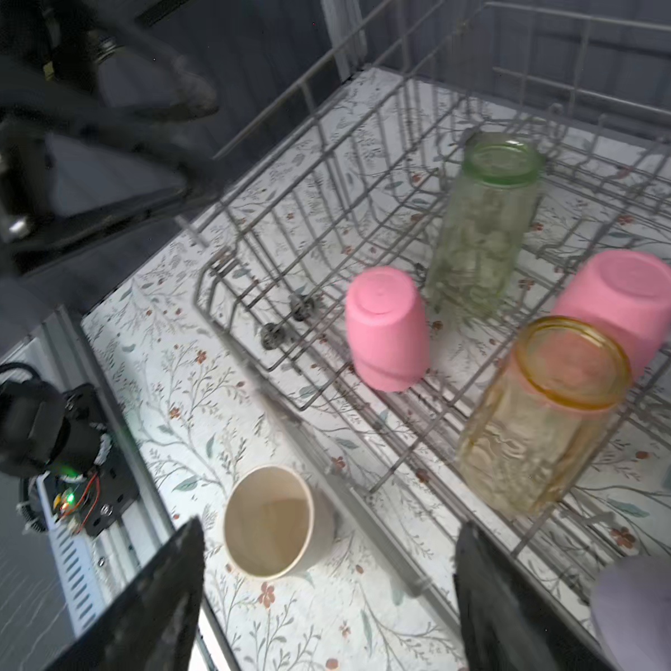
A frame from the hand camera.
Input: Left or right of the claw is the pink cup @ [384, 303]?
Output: Horizontally, the pink cup @ [384, 303] is offset from the gripper to the right.
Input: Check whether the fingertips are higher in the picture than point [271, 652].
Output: Yes.
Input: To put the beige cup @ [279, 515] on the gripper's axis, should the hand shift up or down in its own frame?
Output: To aim directly at the beige cup @ [279, 515], the end effector must shift, in its own frame, down.
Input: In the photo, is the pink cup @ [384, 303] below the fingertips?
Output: No.
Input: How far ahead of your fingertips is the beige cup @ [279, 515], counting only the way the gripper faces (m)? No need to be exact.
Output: The remaining forward travel before the fingers are even with the beige cup @ [279, 515] is 0.19 m.
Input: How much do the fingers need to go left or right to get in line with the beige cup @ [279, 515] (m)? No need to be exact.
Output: Seen from the wrist camera, the beige cup @ [279, 515] is offset from the fingertips by 0.05 m left.
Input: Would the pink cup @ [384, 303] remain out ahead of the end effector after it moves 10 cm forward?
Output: yes
